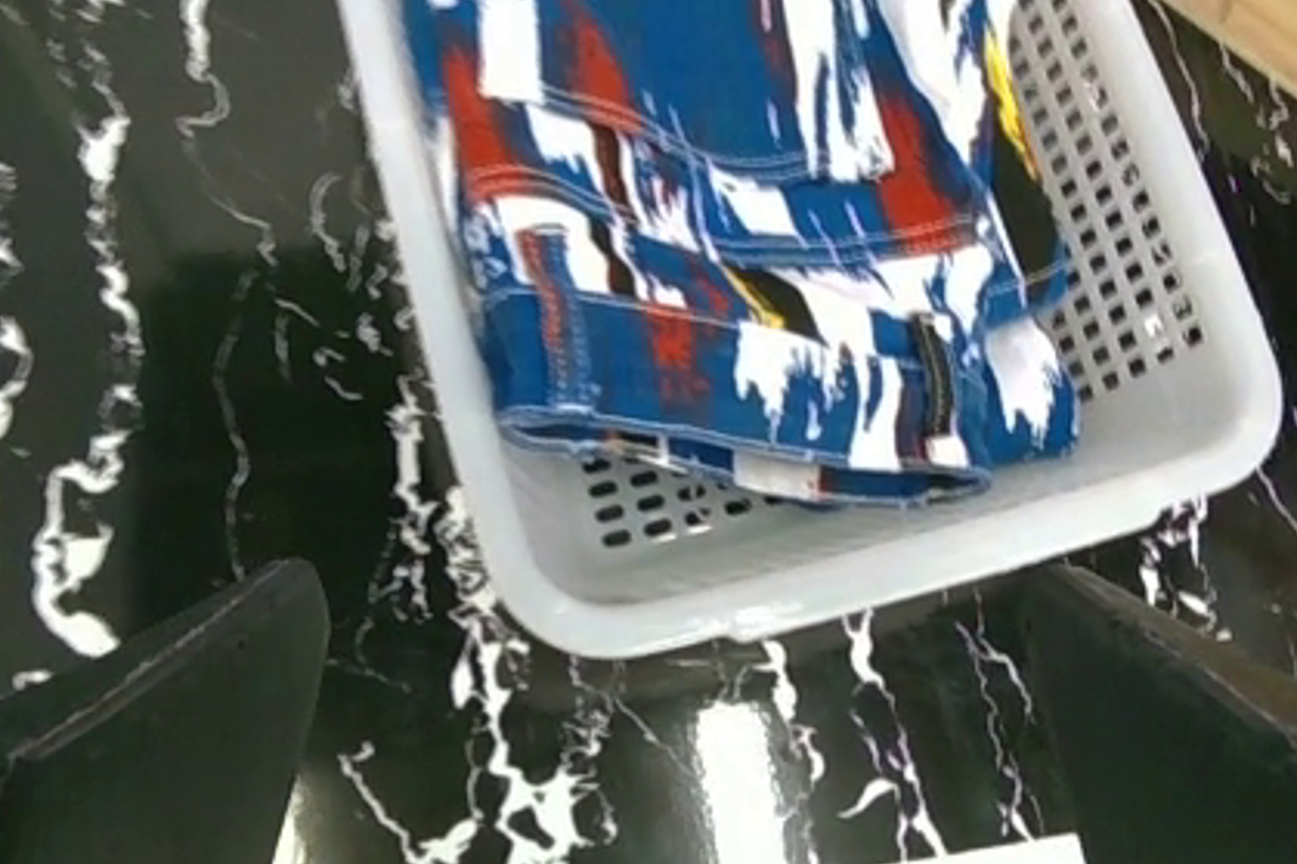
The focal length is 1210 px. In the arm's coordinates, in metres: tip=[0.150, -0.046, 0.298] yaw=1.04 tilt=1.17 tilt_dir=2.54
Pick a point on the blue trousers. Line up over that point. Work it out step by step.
Blue trousers: at (728, 137)
Going straight down, the gripper lands at: (552, 721)
Gap right in the image ≈ 0.051 m
Gap up in the image ≈ 0.207 m
Image right, in the arm's axes = (cos(yaw), sin(yaw)) = (cos(1.04), sin(1.04)) = (0.506, 0.862)
Image up, in the arm's axes = (-sin(yaw), cos(yaw)) = (-0.862, 0.506)
Move = gap right * image right + gap up * image up = 0.051 * (0.506, 0.862) + 0.207 * (-0.862, 0.506) = (-0.153, 0.149) m
Target = tip + move = (0.150, -0.046) + (-0.153, 0.149) = (-0.003, 0.103) m
Distance to move = sqrt((-0.153)^2 + 0.149^2) = 0.214 m
Lined up before moving (within 0.02 m)? 0.214 >= 0.02, so no
